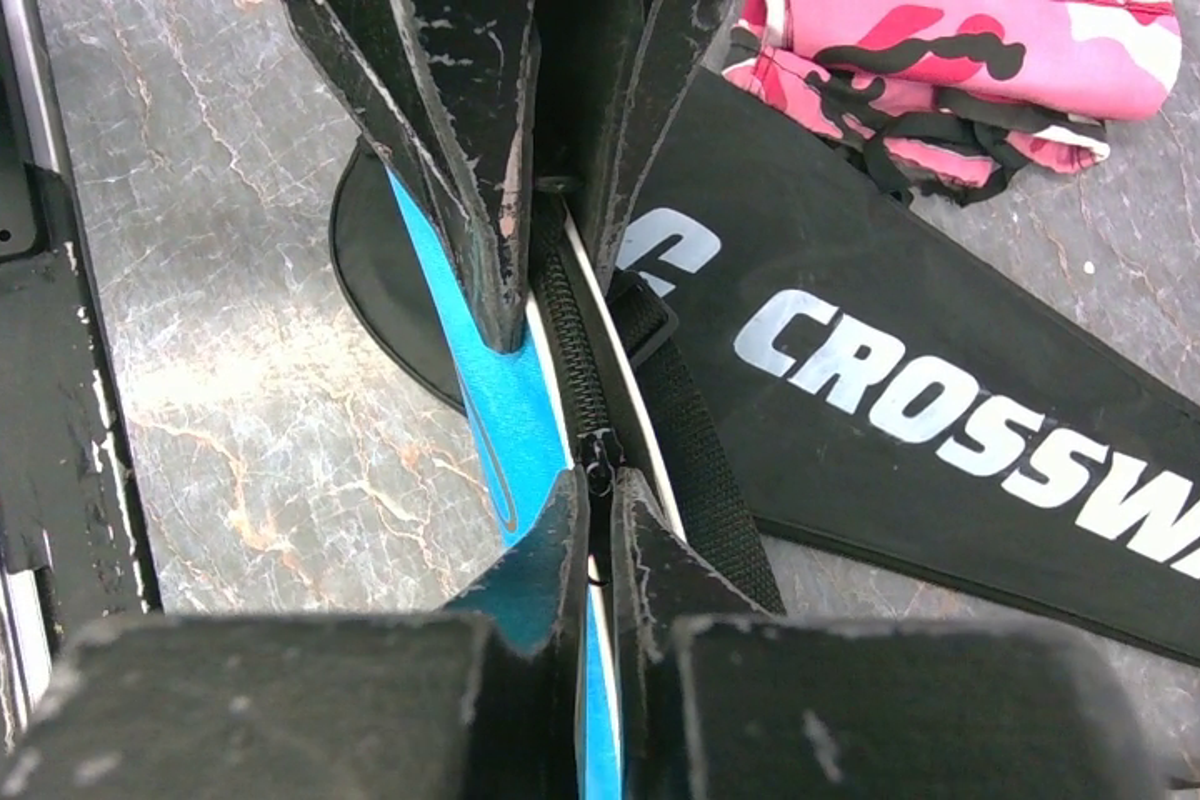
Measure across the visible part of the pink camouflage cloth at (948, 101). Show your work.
Actual span ≈ 23.1 cm
Edge pixels: (764, 101), (1164, 101)
Span in the image = 1164 - 764 = 400 px
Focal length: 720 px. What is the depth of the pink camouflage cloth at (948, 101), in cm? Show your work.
Distance from the camera = focal length × actual span / span in the image = 720 × 23.1 / 400 = 41.6 cm
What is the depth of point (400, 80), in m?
0.12
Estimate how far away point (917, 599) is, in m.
0.40
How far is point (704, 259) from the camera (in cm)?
38.0
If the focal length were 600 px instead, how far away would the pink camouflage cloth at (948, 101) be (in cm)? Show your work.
Distance from the camera = focal length × actual span / span in the image = 600 × 23.1 / 400 = 34.6 cm
